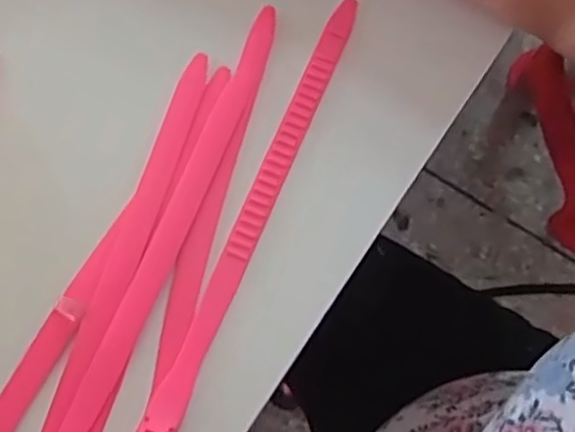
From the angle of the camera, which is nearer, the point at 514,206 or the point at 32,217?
the point at 32,217

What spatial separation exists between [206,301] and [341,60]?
4.99 inches

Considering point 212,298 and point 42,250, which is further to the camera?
point 42,250

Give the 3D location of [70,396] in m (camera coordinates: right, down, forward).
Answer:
(-0.087, 0.072, 0.273)

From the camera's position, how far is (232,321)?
0.284 meters

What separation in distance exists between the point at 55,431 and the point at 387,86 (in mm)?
207

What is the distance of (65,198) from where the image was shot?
34.1cm

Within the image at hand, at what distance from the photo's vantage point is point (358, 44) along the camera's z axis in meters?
0.326

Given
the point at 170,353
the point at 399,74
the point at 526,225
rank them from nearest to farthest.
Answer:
the point at 170,353, the point at 399,74, the point at 526,225

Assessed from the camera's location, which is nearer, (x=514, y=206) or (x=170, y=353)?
(x=170, y=353)

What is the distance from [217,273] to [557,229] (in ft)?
3.122

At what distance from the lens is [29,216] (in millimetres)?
332

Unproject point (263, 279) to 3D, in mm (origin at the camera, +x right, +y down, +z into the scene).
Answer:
(-10, 27, 290)

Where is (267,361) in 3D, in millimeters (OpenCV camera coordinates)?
(-8, 59, 280)

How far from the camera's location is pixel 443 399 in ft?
1.272

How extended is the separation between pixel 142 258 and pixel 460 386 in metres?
0.208

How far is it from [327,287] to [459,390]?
0.485 ft

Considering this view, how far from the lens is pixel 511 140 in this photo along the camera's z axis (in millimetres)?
1161

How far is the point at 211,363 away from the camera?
0.278 metres

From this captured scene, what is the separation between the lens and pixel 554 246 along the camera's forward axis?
44.36 inches

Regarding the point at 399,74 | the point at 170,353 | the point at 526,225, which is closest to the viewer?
the point at 170,353

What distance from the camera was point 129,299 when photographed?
0.937 ft

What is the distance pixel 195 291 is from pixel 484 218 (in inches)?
36.36
